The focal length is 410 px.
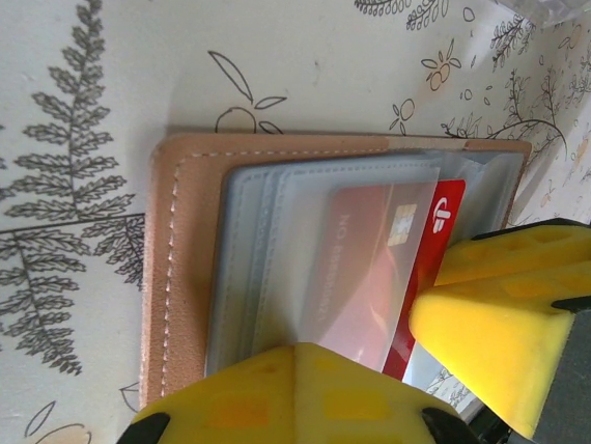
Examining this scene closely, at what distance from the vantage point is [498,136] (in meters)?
0.148

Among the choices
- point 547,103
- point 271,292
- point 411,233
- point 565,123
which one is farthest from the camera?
point 565,123

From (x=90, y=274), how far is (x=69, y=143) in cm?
2.2

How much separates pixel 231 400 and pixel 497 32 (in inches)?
4.82

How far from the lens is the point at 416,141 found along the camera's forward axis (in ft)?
0.357

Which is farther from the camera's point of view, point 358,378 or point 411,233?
point 411,233

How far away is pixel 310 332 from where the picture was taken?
9.9 centimetres

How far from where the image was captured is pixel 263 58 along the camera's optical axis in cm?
7.0

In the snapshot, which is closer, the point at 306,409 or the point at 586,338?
the point at 306,409

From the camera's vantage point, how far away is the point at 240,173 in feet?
0.231

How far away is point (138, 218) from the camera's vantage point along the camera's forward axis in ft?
0.217

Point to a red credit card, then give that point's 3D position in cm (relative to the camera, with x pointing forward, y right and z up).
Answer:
(449, 218), at (12.4, 4.7, 0.1)

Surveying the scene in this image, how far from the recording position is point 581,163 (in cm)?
24.2

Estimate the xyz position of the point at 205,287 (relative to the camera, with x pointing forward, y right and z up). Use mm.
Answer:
(77, -17, -13)

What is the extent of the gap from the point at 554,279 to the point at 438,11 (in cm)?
7.6

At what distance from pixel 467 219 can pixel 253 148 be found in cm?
10.0

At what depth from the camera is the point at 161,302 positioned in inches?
2.82

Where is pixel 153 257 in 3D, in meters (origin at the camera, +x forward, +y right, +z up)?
(0.067, -0.024, -0.006)
